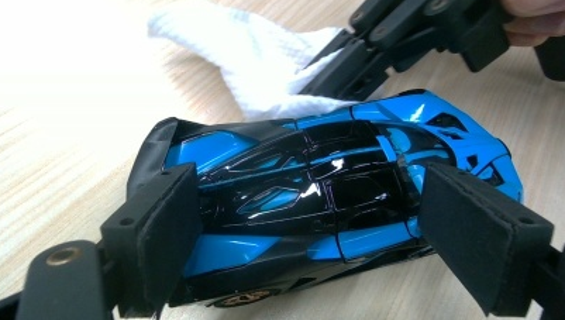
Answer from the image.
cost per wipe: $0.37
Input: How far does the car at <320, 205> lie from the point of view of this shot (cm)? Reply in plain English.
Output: The distance between the camera and the car at <320, 205> comes out to 10.0 cm.
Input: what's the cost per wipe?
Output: $0.37
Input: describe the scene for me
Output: A blue and black toy sports car sits on a light wood-grain surface, between the black jaws of the gripper in the foreground. Behind it, another black gripper is holding a crumpled white cloth or tissue against the car. Part of a hand is visible at the top right.
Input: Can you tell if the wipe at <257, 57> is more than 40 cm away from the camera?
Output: nope
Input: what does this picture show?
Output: A glossy blue and black toy car between black gripper jaws, with a second black gripper holding a white cloth or tissue beside it.
